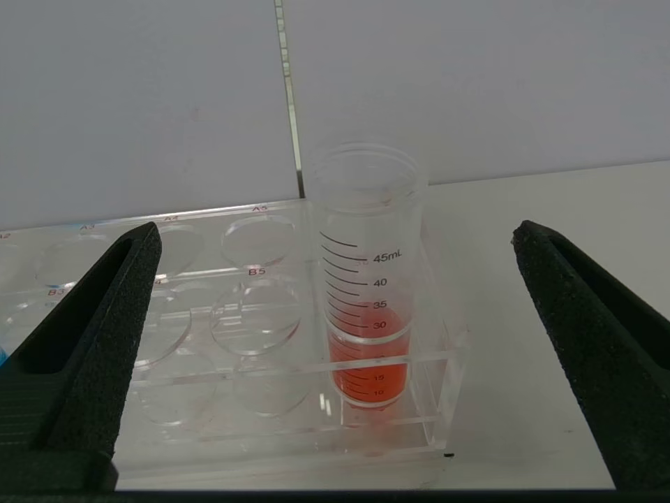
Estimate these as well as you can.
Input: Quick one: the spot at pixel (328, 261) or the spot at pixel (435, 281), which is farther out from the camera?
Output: The spot at pixel (435, 281).
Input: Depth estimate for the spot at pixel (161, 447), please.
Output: About 19.3 centimeters.
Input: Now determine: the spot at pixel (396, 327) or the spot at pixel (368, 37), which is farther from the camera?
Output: The spot at pixel (368, 37).
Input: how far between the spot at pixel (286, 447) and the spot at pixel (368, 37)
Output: About 21.1 centimeters.
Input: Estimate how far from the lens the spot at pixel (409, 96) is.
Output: About 27.2 centimeters.
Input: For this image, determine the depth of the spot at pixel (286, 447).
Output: About 19.3 centimeters.
